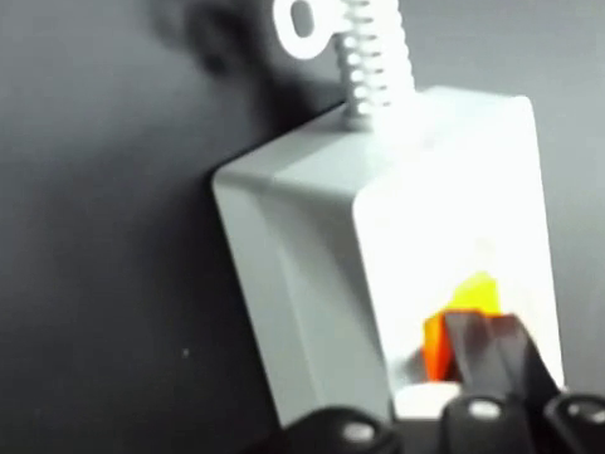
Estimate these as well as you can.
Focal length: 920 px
### How far is the spot at 125,219 from me, looking through this camera?
(A) 3 cm
(B) 9 cm
(C) 5 cm
(D) 16 cm
D

### How far is the ribbed strain relief at 375,47 from me, looking through this camera?
(A) 3 cm
(B) 8 cm
(C) 17 cm
C

### How far is the orange switch at 438,350 from me, looking through this camera?
(A) 33 cm
(B) 4 cm
(C) 8 cm
(D) 16 cm
D

### How far is the spot at 34,149 from me, looking through this camera?
(A) 9 cm
(B) 25 cm
(C) 44 cm
(D) 15 cm
D

### How far is the spot at 311,262 from me, looking through this camera?
(A) 6 cm
(B) 10 cm
(C) 26 cm
(D) 16 cm
D

### How far is the spot at 472,341 from me, looking through this camera?
(A) 23 cm
(B) 15 cm
B

